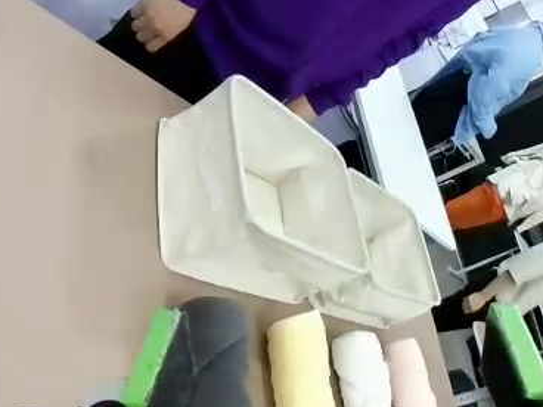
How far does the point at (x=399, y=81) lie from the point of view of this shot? Approximately 213.8 cm.
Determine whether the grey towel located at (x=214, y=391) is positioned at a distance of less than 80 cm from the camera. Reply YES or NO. YES.
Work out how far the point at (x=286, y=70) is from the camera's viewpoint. Approximately 87.2 cm.
